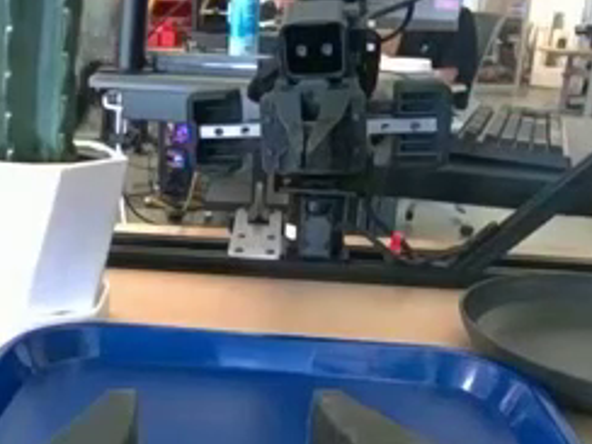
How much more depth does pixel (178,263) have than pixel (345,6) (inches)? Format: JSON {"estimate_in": 7}
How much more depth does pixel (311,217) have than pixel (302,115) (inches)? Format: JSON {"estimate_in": 7}
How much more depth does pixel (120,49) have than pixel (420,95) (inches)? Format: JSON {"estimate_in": 24}
